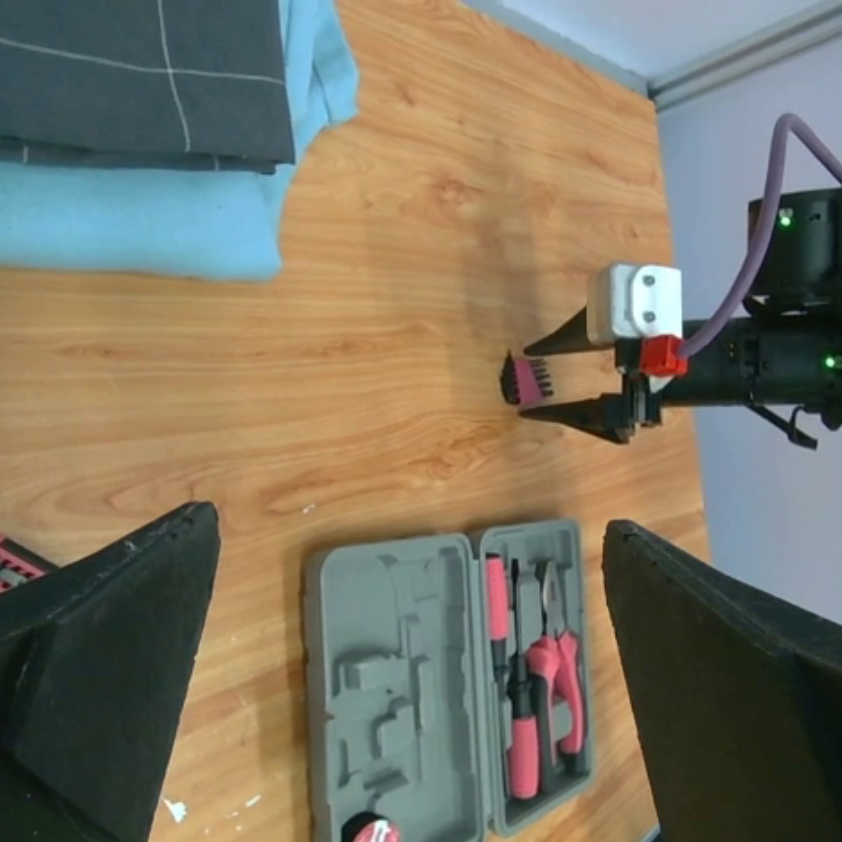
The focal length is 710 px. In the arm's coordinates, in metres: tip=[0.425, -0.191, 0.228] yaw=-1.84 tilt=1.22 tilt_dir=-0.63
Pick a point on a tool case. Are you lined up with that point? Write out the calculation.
Tool case: at (409, 711)
Where the gripper would land if lowered vertically: (64, 545)
Error right in the image ≈ 0.199 m
Error up in the image ≈ -0.084 m
Image right, in the arm's axes = (cos(yaw), sin(yaw)) = (cos(-1.84), sin(-1.84)) = (-0.266, -0.964)
Image up, in the arm's axes = (-sin(yaw), cos(yaw)) = (0.964, -0.266)
Move = error right * image right + error up * image up = 0.199 * (-0.266, -0.964) + (-0.084) * (0.964, -0.266) = (-0.134, -0.169) m
Goal = tip + move = (0.425, -0.191) + (-0.134, -0.169) = (0.291, -0.360) m
Distance to move = sqrt((-0.134)^2 + (-0.169)^2) = 0.216 m
Lined up (within 0.02 m)? 0.216 >= 0.02, so no
